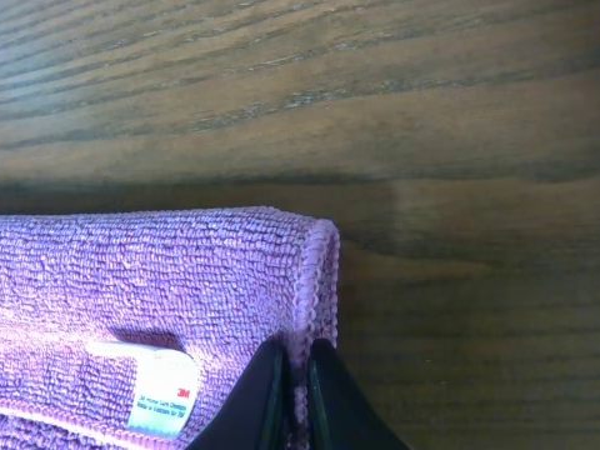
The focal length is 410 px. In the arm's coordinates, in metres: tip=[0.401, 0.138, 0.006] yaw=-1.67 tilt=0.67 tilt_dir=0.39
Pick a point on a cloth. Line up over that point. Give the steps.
Cloth: pixel (195, 281)
Going straight down, the gripper lands at: (310, 360)
Gap right in the image ≈ -0.025 m
Gap up in the image ≈ 0.021 m
Image right, in the arm's axes = (cos(yaw), sin(yaw)) = (cos(-1.67), sin(-1.67)) = (-0.099, -0.995)
Image up, in the arm's axes = (-sin(yaw), cos(yaw)) = (0.995, -0.099)
Move = gap right * image right + gap up * image up = -0.025 * (-0.099, -0.995) + 0.021 * (0.995, -0.099) = (0.023, 0.023) m
Target = tip + move = (0.401, 0.138) + (0.023, 0.023) = (0.424, 0.161) m
Length of the move = sqrt(0.023^2 + 0.023^2) = 0.033 m
Lined up before the move (within 0.02 m)? 0.033 >= 0.02, so no
